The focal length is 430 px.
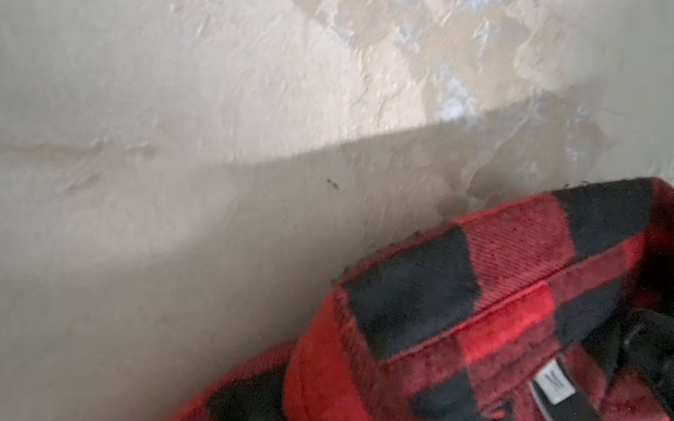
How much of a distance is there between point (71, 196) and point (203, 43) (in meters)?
0.043

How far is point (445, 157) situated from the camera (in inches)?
5.65

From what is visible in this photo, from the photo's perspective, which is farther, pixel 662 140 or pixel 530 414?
pixel 662 140

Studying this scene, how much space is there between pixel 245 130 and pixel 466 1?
0.083 meters

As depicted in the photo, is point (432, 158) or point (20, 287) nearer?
point (20, 287)

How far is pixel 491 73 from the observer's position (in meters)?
0.148

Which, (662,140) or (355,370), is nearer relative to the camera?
(355,370)

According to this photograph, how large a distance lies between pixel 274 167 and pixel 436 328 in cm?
5.7

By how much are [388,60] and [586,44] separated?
100 millimetres

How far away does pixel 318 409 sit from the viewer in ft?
0.304

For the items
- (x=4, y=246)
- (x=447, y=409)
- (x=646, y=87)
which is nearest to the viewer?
(x=4, y=246)

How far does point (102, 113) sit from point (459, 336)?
0.098 m

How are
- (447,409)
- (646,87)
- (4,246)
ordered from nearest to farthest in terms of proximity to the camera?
(4,246) → (447,409) → (646,87)

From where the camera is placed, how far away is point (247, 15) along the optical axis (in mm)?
103

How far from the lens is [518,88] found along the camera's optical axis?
0.156 meters

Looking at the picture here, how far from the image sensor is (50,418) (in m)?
0.096

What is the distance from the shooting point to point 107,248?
0.315 feet

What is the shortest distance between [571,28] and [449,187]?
8.2 cm

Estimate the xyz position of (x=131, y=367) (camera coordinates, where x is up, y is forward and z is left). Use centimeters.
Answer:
(-3.5, 10.3, 4.9)

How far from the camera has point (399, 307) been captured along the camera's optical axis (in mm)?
103

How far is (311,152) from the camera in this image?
0.118m

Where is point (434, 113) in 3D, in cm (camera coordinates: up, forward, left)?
(2.9, 13.8, -3.1)

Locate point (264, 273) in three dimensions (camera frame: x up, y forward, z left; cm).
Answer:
(-1.6, 11.7, 2.0)
